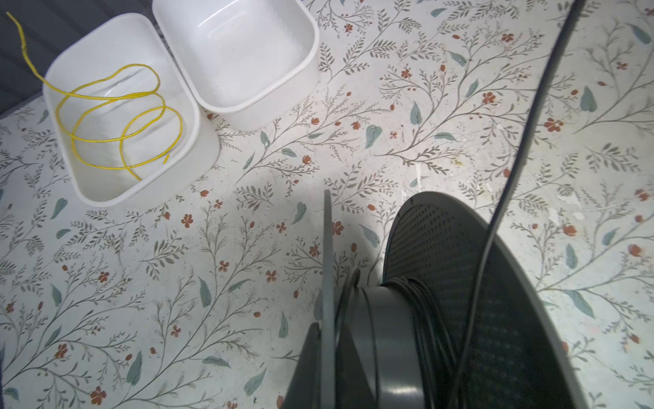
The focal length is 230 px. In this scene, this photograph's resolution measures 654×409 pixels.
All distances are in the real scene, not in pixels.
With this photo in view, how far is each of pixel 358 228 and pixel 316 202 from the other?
0.059 m

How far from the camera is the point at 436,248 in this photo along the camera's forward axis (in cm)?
13.1

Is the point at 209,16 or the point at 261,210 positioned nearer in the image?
the point at 261,210

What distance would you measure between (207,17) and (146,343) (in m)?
0.443

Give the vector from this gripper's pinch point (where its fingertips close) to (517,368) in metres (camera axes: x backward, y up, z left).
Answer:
(0.019, 0.001, -0.063)

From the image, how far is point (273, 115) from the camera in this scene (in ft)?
0.986

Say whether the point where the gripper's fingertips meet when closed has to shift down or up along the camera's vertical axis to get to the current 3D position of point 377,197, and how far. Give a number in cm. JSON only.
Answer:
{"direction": "up", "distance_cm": 6.0}

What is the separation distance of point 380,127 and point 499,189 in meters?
0.153

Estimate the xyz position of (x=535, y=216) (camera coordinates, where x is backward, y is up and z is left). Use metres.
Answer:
(-0.249, -0.011, -0.227)

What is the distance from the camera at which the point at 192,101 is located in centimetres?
26.3

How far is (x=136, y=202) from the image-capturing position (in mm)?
269

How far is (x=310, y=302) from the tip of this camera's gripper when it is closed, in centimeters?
17.4

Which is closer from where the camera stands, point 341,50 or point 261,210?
point 261,210

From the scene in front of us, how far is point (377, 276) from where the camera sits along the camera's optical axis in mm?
256

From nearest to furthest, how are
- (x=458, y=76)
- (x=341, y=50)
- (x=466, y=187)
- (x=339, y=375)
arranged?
(x=339, y=375), (x=466, y=187), (x=458, y=76), (x=341, y=50)

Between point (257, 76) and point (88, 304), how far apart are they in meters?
0.361

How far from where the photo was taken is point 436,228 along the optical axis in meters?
0.132

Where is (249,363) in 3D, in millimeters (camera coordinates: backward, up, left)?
(-253, -164, 85)

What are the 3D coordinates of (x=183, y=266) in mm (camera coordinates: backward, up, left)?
(-289, -73, 182)

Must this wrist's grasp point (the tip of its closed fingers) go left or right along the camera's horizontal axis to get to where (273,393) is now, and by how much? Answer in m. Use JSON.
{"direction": "left", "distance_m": 0.057}

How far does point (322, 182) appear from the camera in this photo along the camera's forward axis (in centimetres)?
29.0

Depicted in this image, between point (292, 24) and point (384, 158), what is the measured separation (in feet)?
0.735

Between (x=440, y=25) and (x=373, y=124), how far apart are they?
17.1 centimetres

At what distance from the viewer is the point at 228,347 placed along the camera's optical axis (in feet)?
0.852

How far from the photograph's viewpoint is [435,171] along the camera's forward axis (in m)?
0.275

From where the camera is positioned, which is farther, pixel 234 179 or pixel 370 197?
pixel 234 179

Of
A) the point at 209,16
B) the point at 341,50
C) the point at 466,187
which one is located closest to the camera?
the point at 466,187
